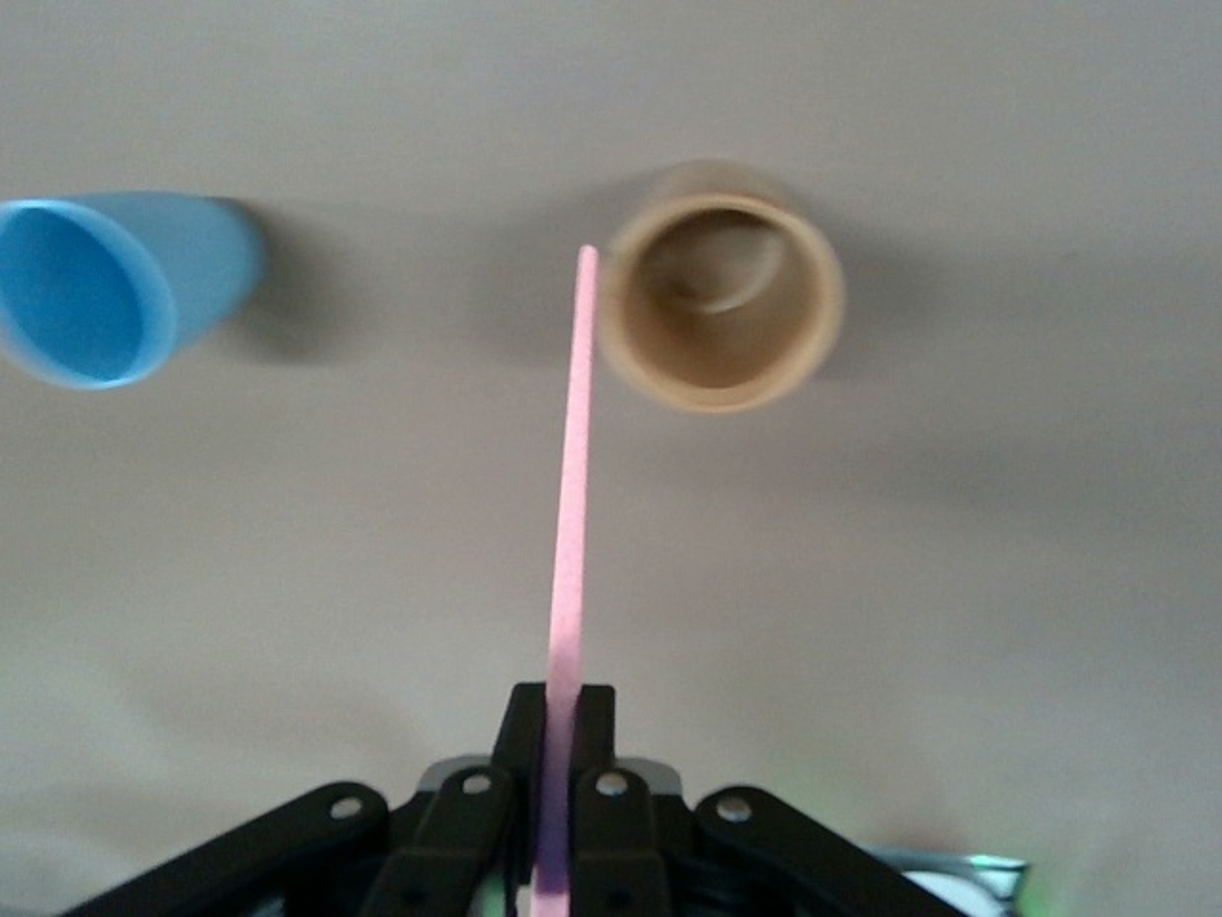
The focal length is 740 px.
The distance from the camera to the blue cup at 111,277 is 359 millimetres.
Measured across, the tan cup at 722,287 comes to 85 millimetres.
